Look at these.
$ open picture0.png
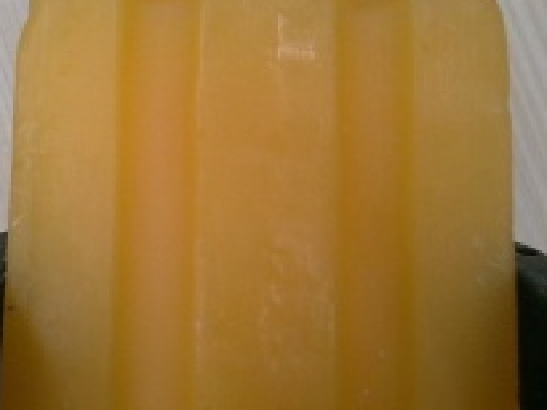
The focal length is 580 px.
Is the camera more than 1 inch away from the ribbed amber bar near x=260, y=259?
yes
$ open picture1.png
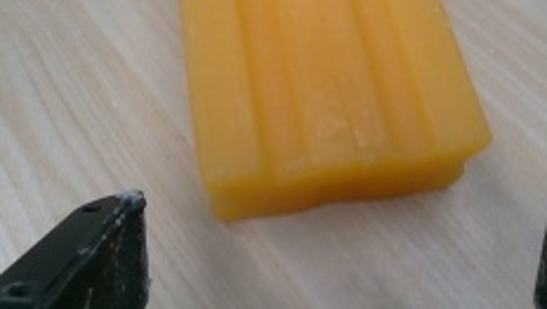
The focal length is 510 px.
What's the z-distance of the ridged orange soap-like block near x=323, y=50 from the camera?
5.3 inches
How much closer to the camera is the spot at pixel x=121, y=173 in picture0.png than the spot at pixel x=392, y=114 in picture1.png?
2.1 inches
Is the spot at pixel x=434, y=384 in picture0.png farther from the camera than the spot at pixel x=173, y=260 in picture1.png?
no
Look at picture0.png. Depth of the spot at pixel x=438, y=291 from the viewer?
3.0 inches
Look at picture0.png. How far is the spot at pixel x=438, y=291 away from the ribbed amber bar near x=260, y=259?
0.9 inches
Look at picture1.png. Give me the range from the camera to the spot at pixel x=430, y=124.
5.0 inches
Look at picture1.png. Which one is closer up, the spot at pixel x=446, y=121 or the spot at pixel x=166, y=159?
the spot at pixel x=446, y=121
